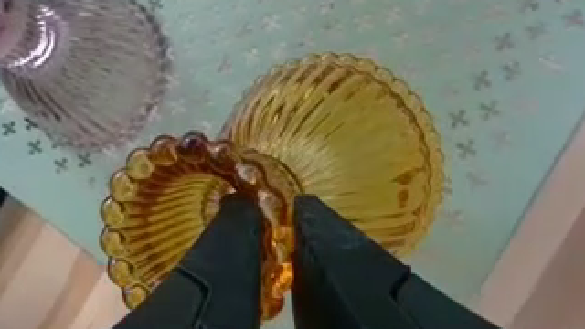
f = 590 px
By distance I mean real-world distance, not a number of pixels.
How far is the point at (573, 238) from the point at (361, 154)? Round it. Answer: 10 inches
The point at (222, 284) is it farther from camera than the point at (573, 238)? True or false? Answer: false
Tell me the distance from the viewpoint to the point at (42, 53). Round it. Answer: 7 inches
am i right that the point at (361, 154) is further from camera than the point at (534, 163)
True or false? Answer: false
What depth would a depth sensor at the camera report for the point at (74, 108)? Round it. Answer: 8 inches
Where along the depth axis is the point at (222, 297), counting from the camera? Round it. Answer: 3 inches
How much distance lies between the point at (42, 53) and the point at (534, 163), point to point? Round it. Answer: 7 inches
